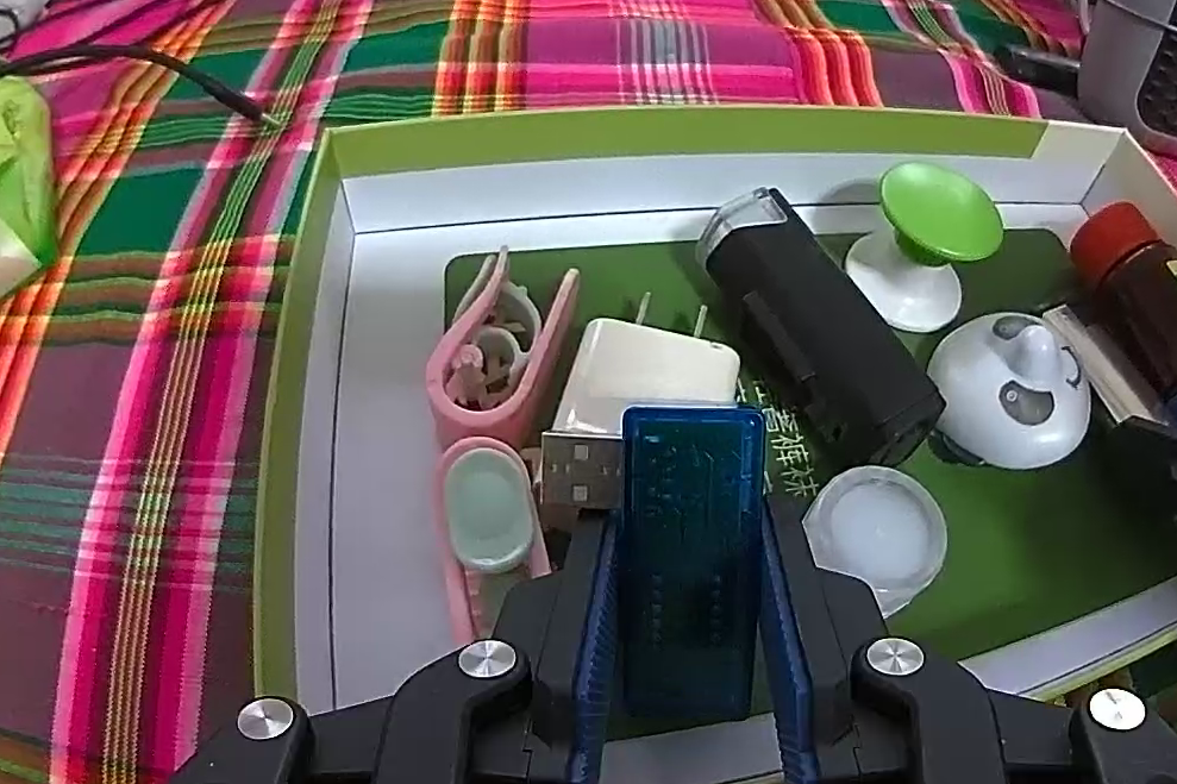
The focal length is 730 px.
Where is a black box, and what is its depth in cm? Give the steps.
Pixel: (821, 330)
Edges: (761, 374), (862, 292)
Apparent size = sqrt((862 - 761)^2 + (374 - 292)^2) = 130 px
True size: about 2.8 cm
Distance from the camera = focal length * true size / apparent size = 730 * 2.8 / 130 = 15.7 cm
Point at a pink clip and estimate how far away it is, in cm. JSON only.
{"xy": [494, 353], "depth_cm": 14.9}
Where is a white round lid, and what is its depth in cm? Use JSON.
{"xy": [875, 532], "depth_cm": 12.5}
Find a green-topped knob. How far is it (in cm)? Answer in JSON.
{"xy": [934, 240], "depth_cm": 16.1}
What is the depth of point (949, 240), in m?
0.162
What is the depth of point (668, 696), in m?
0.112
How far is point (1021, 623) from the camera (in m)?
0.135
